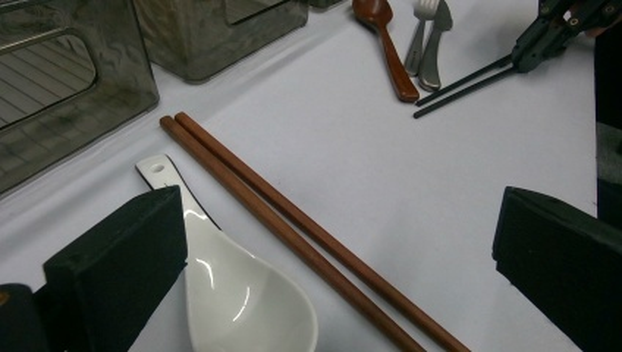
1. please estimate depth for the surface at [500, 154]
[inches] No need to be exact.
I'd say 8 in.
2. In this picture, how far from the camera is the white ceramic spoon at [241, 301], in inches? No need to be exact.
Around 5 in.
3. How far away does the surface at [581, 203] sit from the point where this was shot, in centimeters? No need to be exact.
Roughly 19 cm.
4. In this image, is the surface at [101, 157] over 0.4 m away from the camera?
no
